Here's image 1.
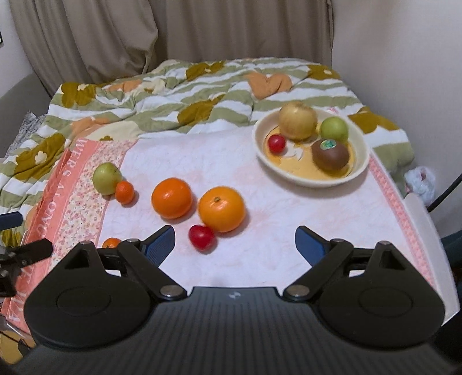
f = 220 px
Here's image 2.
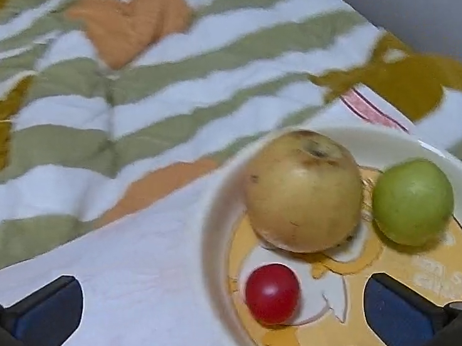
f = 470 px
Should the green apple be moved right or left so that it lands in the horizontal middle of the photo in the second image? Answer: Left.
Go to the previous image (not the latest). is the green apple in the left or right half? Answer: Left.
